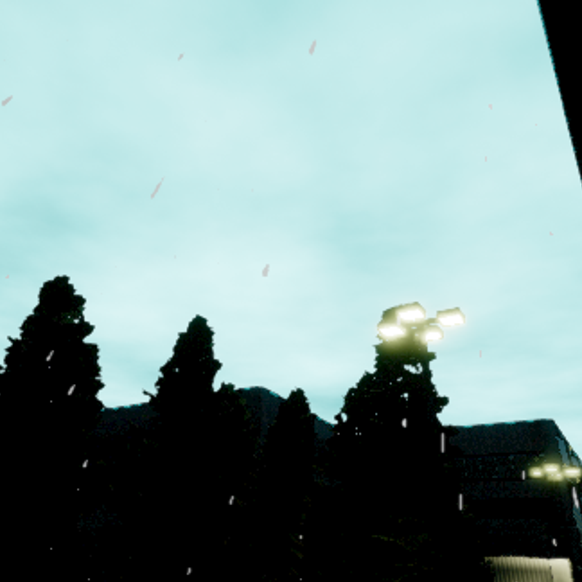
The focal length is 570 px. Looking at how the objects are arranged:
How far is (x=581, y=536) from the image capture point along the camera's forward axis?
1864 inches

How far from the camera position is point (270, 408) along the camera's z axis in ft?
139

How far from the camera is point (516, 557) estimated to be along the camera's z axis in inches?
1492

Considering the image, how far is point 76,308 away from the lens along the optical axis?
3075 cm

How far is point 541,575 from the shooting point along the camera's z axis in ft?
121
